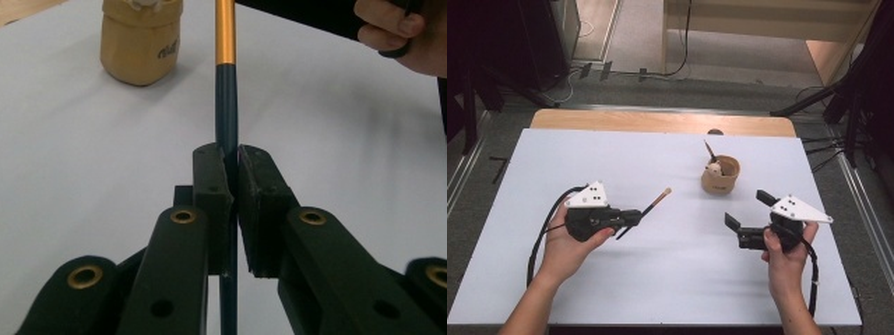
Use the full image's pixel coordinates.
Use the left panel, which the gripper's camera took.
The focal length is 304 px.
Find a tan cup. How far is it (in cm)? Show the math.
Pixel: (141, 38)
Opposite edges: (101, 43), (179, 43)
Size in pixels = 179 - 101 = 78 px
Physical size ≈ 7.6 cm
Distance = focal length × physical size / size in pixels = 304 × 7.6 / 78 = 29.6 cm
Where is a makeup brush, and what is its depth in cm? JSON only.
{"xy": [225, 84], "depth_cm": 9.7}
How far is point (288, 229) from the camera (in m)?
0.072
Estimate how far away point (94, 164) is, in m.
0.234
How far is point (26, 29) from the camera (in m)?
0.348
